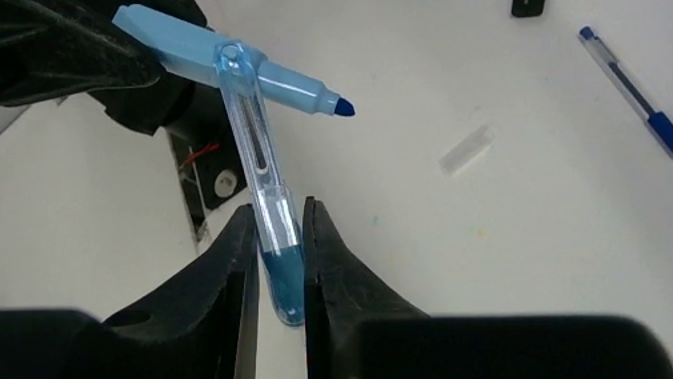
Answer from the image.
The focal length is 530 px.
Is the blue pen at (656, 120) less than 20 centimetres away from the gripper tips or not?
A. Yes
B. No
B. No
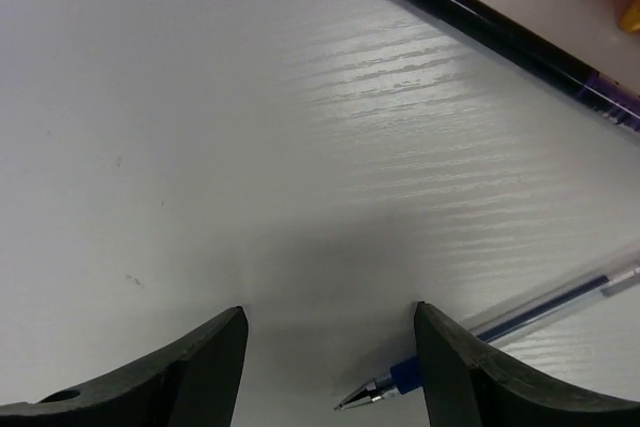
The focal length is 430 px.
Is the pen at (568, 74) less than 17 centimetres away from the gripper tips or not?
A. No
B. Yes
B. Yes
